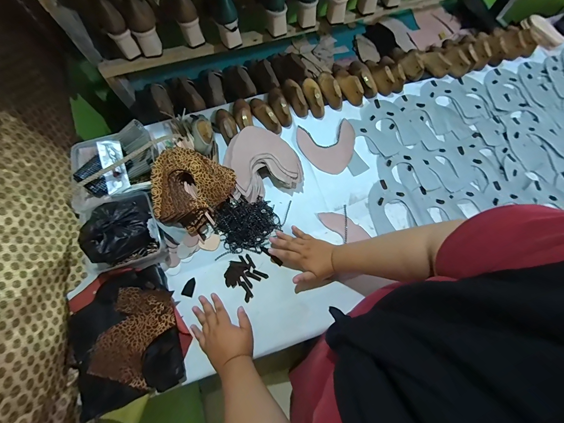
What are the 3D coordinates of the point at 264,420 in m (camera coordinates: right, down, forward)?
(-0.025, 0.296, 0.356)

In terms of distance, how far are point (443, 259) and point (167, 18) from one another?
0.93 meters

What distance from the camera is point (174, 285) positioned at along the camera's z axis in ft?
1.97

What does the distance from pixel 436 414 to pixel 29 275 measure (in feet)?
2.27

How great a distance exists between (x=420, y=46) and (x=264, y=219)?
1.03 m

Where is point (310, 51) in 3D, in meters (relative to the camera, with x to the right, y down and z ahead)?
(0.114, -0.642, 1.014)

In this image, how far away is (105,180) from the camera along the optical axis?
63.6 centimetres

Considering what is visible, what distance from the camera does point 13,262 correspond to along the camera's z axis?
1.587ft

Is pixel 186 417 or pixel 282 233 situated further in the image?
pixel 186 417

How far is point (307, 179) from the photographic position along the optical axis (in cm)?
69.2

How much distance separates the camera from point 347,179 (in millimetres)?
690

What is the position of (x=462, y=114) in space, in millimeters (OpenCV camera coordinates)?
(544, -291, 756)

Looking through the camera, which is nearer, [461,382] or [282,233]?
[461,382]

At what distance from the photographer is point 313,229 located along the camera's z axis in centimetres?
64.8

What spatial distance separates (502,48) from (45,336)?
4.635 ft

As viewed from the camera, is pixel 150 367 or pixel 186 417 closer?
pixel 150 367

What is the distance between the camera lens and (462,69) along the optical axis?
0.77 m

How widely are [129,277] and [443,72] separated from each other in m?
1.05

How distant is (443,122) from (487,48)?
0.948 feet

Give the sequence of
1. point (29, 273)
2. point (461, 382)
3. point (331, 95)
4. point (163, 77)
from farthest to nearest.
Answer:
point (163, 77)
point (331, 95)
point (29, 273)
point (461, 382)

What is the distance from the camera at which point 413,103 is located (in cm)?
76.9

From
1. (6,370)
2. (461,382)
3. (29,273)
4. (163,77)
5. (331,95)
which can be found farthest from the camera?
(163,77)

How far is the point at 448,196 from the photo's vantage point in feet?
2.19
